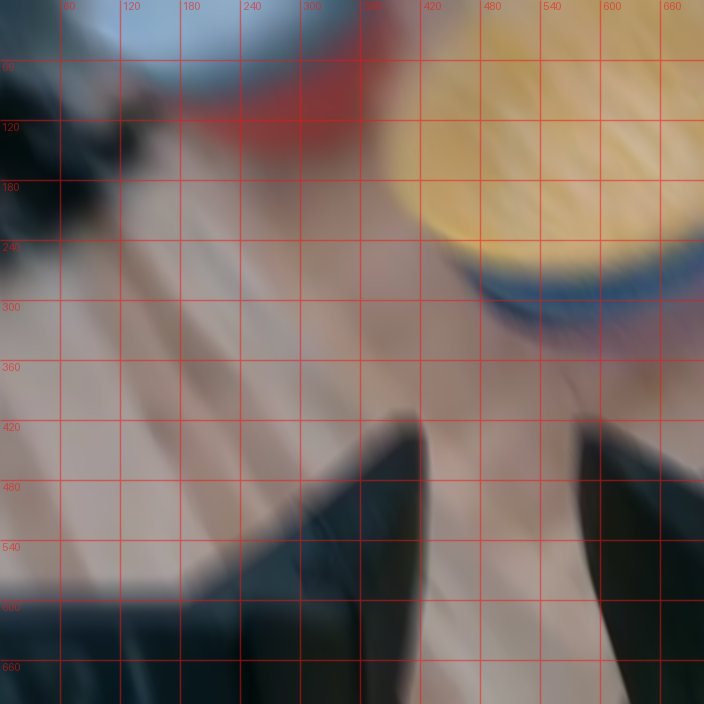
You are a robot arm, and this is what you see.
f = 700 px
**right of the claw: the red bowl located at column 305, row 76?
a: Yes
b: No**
b

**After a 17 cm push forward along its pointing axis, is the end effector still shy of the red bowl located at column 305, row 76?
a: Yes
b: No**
a

